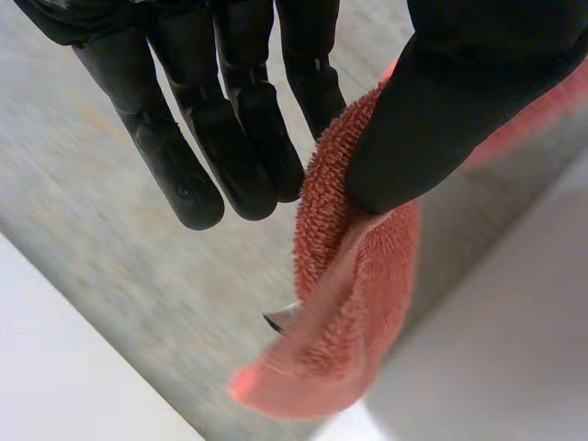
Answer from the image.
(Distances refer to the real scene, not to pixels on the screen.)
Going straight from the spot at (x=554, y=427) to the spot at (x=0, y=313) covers 0.662 m.
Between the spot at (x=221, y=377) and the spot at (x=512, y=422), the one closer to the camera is the spot at (x=512, y=422).
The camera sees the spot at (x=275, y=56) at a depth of 0.579 m.
